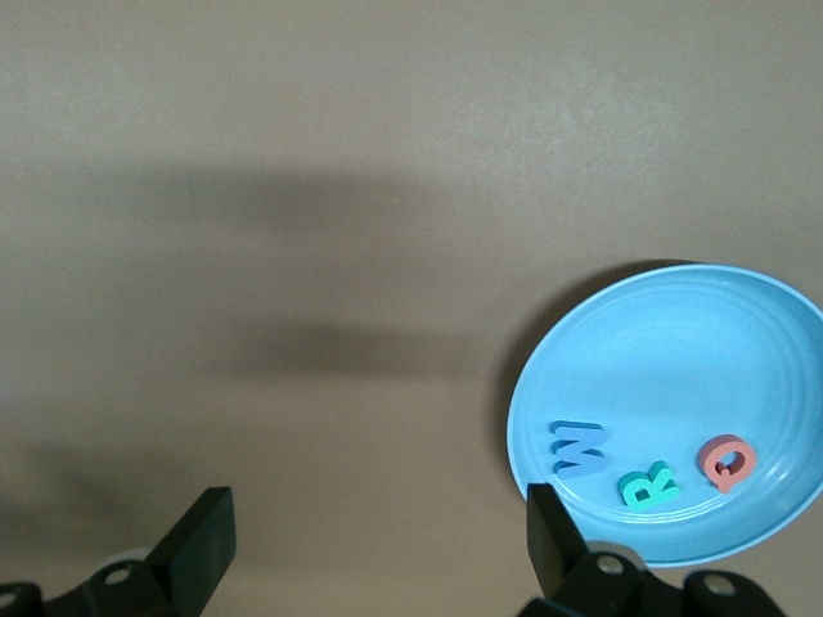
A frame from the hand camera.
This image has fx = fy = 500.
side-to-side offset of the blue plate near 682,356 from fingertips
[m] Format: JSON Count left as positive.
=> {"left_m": -0.173}
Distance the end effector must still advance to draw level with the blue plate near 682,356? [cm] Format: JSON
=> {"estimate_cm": 13.4}
